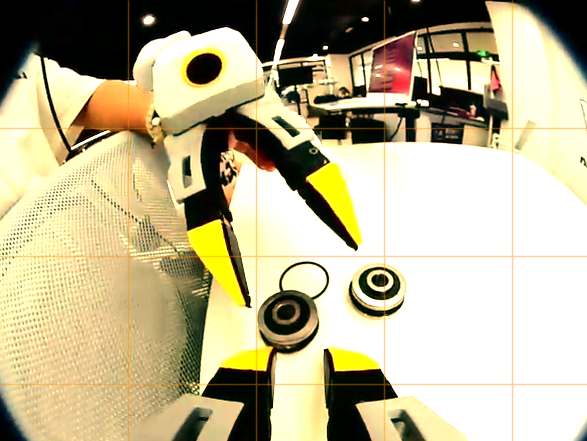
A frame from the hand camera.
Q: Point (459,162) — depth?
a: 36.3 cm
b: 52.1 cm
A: a: 36.3 cm
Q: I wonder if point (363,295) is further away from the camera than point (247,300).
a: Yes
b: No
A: a: Yes
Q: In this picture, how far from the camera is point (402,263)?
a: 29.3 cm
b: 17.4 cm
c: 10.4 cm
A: b: 17.4 cm
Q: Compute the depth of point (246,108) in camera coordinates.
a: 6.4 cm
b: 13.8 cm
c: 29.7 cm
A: b: 13.8 cm
